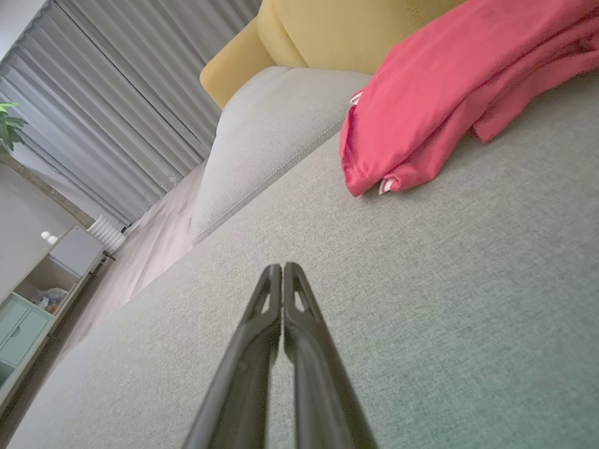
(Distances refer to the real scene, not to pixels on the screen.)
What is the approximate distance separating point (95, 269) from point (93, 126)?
5.202 ft

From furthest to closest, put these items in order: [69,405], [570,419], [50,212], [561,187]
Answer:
[50,212] > [69,405] > [561,187] > [570,419]

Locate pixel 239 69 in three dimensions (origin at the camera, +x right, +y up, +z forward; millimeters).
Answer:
(-495, 1264, 2583)

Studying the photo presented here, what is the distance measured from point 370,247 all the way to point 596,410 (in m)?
0.134

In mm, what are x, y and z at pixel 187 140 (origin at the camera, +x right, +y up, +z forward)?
(-1300, 979, 3575)

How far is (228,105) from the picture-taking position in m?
2.203

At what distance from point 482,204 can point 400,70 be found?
0.518 feet

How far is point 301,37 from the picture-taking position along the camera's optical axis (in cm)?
122.4

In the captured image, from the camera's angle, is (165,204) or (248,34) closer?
(248,34)

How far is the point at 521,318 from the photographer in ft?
0.452

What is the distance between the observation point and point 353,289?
0.654 feet

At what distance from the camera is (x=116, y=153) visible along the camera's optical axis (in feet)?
11.437

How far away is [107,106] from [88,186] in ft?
3.262

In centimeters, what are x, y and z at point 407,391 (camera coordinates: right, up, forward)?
(5.1, -7.9, 14.3)

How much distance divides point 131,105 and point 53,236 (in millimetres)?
1615

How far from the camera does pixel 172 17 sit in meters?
3.067

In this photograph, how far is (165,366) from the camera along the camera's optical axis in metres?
0.266

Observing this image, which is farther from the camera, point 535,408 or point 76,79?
point 76,79

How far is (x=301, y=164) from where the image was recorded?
44.7 cm

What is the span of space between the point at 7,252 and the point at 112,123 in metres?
1.724

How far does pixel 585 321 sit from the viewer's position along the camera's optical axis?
12.5 centimetres

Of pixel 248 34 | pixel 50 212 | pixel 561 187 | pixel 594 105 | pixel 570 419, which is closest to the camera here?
pixel 570 419

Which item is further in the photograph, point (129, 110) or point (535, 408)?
point (129, 110)
